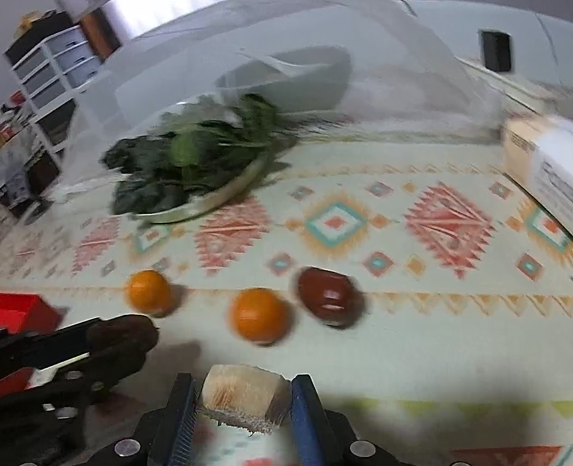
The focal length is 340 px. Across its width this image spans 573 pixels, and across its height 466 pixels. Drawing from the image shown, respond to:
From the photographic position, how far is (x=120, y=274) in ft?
0.969

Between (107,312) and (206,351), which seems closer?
(206,351)

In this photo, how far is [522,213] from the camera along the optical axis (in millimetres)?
231

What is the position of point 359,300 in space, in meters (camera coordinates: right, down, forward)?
(0.047, 0.041, 0.209)

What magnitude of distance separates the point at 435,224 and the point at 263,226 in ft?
0.464

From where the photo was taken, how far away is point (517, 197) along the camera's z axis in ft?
0.807

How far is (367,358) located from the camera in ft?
0.583

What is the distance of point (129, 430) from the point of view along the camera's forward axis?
6.69 inches

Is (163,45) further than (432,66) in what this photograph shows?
Yes

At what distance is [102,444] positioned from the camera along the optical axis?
16.4cm

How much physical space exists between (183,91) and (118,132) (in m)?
0.126

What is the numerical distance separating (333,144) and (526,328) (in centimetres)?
27.5

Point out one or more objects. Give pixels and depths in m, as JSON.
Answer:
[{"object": "pale beige chunk", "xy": [244, 399], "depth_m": 0.099}]

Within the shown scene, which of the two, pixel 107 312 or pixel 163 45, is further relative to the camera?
pixel 163 45

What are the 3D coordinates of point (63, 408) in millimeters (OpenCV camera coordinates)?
(-83, 63, 95)

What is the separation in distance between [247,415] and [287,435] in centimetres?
7.2

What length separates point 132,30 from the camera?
138.8 centimetres

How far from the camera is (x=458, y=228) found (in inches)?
9.29
